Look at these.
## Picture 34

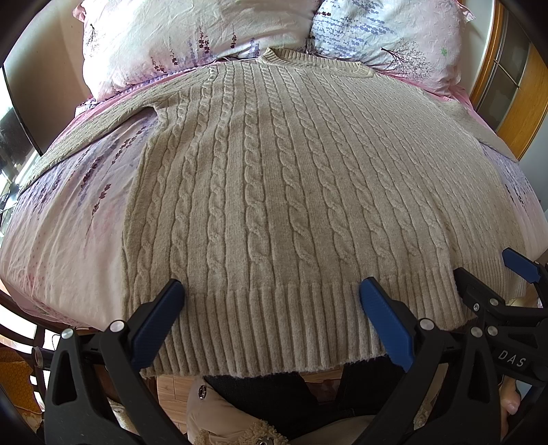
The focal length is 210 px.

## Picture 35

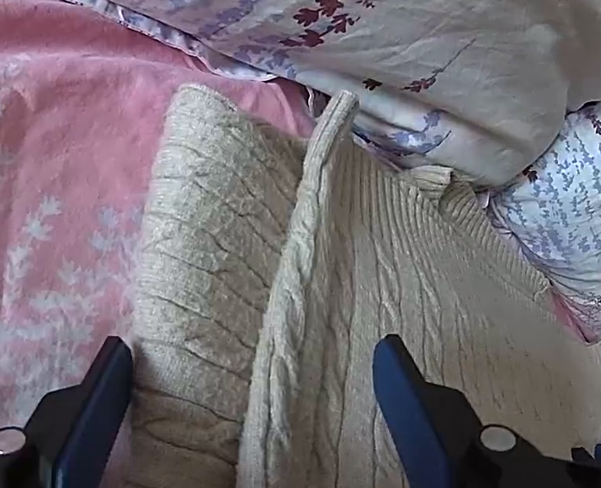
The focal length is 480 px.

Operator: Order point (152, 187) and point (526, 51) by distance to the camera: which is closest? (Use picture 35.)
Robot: point (152, 187)
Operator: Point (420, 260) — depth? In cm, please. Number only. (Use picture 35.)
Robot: 21.9
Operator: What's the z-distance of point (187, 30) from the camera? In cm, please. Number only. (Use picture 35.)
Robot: 17.6
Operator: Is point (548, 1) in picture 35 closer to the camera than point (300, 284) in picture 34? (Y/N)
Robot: N.
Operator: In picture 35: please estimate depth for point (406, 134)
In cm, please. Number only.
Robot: 23.8
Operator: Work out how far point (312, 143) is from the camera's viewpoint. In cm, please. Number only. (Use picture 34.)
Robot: 16.7
